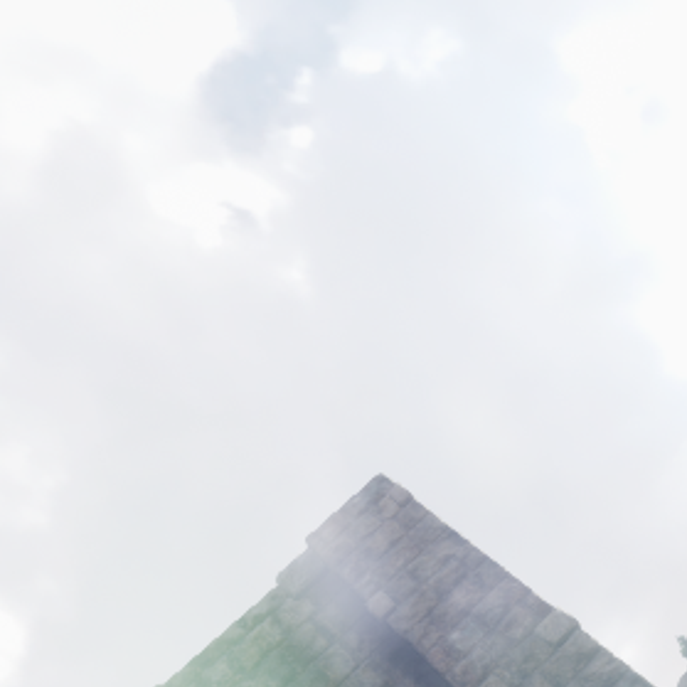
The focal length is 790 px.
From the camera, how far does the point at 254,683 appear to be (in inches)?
336

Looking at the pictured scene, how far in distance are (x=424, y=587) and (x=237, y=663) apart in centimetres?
243

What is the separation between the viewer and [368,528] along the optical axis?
30.2 feet

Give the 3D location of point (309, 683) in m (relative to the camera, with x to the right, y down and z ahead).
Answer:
(-0.39, 3.83, 8.27)

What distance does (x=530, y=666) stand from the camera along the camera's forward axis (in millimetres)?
7199

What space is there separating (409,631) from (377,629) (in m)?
0.64

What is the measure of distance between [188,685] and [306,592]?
1.74 m

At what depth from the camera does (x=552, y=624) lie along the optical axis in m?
7.39

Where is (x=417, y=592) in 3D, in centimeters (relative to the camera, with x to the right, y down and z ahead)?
(82, 281, 830)

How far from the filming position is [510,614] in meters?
7.70

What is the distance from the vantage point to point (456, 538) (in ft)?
28.4

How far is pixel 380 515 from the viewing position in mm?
9295

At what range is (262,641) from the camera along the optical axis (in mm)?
8928

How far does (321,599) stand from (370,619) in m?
0.73

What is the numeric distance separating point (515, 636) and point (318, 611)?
2.52 m

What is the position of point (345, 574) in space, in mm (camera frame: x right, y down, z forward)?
(35, 2755, 8819)

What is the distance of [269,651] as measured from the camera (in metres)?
8.78
